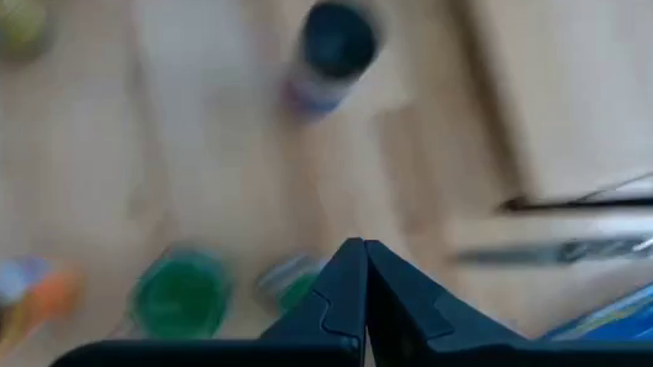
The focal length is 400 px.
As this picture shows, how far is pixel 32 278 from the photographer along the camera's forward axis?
0.748 feet

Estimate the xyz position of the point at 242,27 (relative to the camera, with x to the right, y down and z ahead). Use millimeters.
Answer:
(-67, -123, 318)

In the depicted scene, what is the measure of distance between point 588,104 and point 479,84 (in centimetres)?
8.8

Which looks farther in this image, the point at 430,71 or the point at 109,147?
the point at 430,71

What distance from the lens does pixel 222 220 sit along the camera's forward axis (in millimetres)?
299

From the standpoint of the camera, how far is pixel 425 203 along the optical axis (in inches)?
13.29

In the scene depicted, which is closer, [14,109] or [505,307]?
[14,109]

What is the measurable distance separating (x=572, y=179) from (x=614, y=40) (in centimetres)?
13.4

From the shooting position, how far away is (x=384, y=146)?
1.097 feet

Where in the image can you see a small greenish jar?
(289, 287)

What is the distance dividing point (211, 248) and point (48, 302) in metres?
0.103

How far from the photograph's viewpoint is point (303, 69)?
22.5 cm

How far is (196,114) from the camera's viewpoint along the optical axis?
0.303m

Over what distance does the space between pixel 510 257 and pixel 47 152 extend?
374 millimetres

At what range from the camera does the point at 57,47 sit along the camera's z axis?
28.6 cm

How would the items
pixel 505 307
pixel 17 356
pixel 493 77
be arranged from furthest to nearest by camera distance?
pixel 505 307
pixel 493 77
pixel 17 356

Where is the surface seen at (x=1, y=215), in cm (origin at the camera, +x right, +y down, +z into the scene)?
(-21.9, 2.2, 26.7)

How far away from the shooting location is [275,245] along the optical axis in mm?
306
